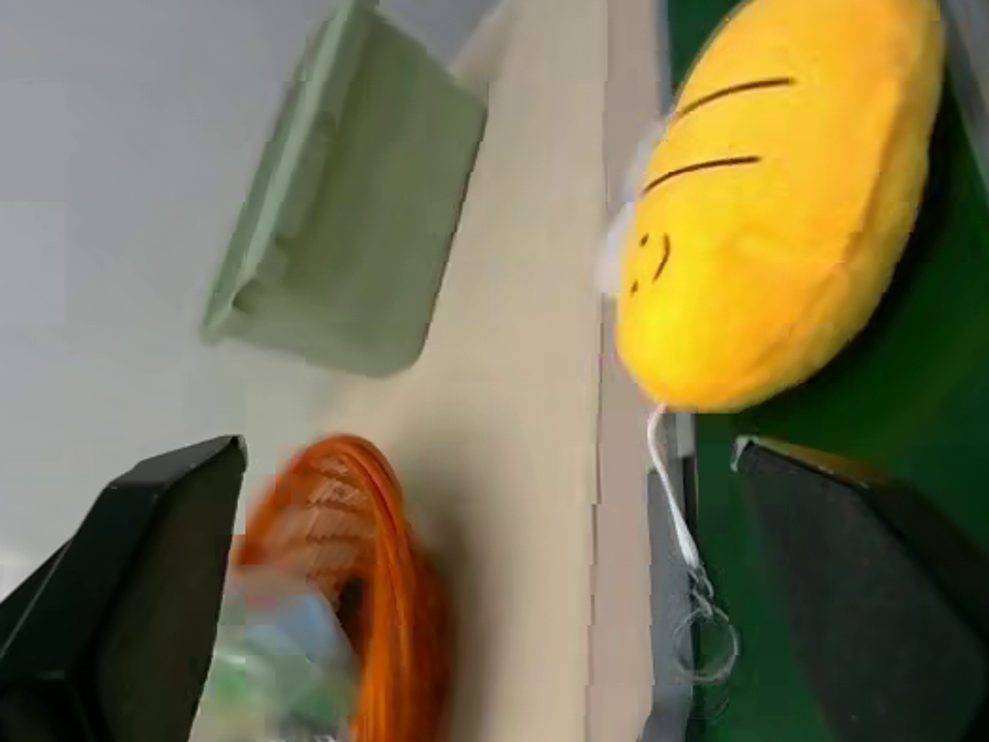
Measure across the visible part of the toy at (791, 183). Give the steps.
Physical size ≈ 6.3 cm
Edges: (661, 140), (911, 224)
Size in the image = sqrt((911 - 661)^2 + (224 - 140)^2) = 264 px
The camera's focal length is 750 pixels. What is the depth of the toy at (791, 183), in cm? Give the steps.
Distance = focal length * physical size / size in the image = 750 * 6.3 / 264 = 17.9 cm
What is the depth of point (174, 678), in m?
0.076
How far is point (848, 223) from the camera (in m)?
0.157
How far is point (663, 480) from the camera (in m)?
0.214
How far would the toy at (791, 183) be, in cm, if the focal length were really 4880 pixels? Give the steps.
Distance = focal length * physical size / size in the image = 4880 * 6.3 / 264 = 116.5 cm
